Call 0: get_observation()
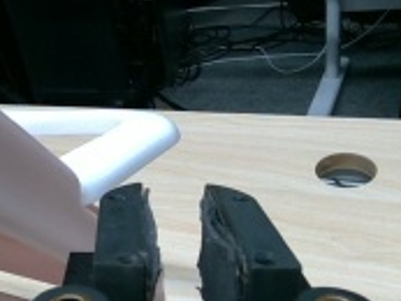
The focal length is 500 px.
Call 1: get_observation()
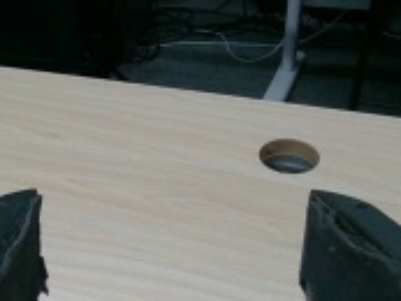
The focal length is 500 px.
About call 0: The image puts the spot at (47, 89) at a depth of 1.72 m.
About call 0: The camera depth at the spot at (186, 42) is 2.24 m.
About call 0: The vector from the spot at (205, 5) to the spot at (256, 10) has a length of 0.22 m.
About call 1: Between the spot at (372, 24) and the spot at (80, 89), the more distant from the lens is the spot at (372, 24).
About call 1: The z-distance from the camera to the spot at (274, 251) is 0.36 m.
